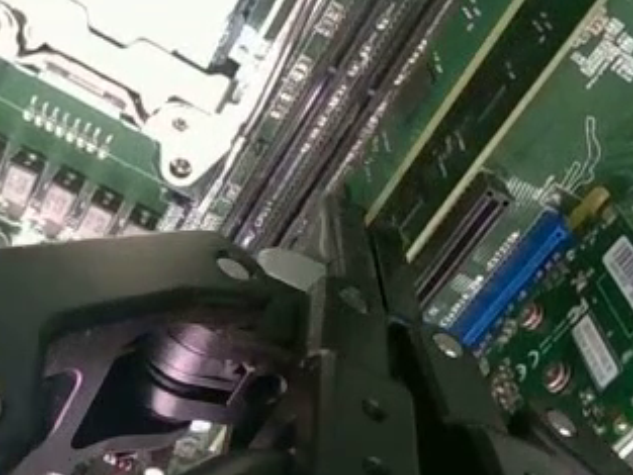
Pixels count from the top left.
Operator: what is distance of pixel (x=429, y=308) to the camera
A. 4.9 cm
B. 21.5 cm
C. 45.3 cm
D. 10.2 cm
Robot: B. 21.5 cm
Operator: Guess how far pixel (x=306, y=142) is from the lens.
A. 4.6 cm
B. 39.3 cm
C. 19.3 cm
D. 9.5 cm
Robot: C. 19.3 cm
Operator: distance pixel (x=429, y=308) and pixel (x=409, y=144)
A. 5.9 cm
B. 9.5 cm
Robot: A. 5.9 cm
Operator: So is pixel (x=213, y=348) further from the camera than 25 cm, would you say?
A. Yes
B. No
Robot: B. No
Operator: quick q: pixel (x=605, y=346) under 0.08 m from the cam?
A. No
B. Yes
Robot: A. No
